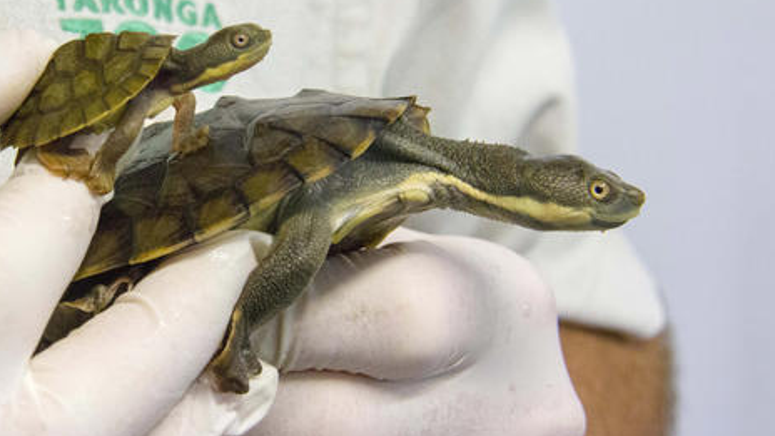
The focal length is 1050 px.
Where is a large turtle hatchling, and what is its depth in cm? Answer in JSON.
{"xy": [316, 201], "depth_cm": 18.6}
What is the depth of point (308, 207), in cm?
18.5
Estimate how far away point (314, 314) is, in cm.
19.8
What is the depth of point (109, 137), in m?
0.18
